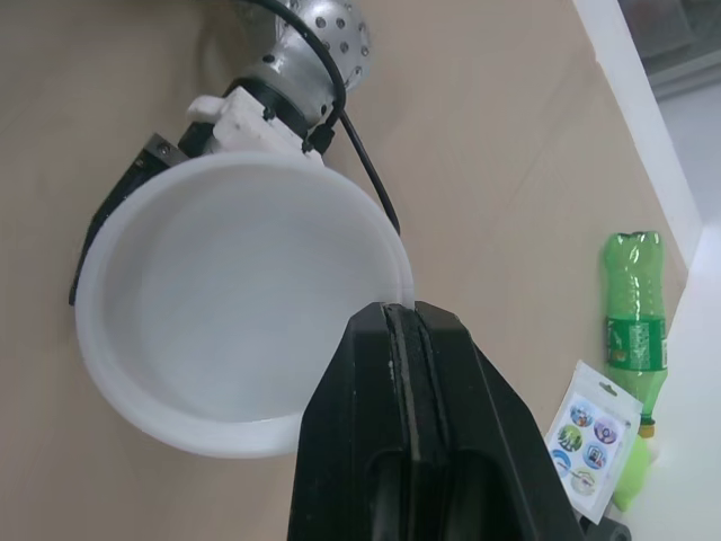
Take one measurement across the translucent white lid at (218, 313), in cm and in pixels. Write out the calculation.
Actual span ≈ 6.9 cm
Edge pixels: (130, 422), (334, 171)
Span in the image = √((334 - 130)² + (422 - 171)²) = 323 px
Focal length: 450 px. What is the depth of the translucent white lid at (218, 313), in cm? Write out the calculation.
Depth = focal length · actual span / span in the image = 450 · 6.9 / 323 = 9.6 cm
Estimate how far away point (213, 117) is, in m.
0.21
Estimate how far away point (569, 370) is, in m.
0.49
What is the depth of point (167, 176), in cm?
8.7
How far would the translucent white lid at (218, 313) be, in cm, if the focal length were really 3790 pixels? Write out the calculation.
Depth = focal length · actual span / span in the image = 3790 · 6.9 / 323 = 81.0 cm
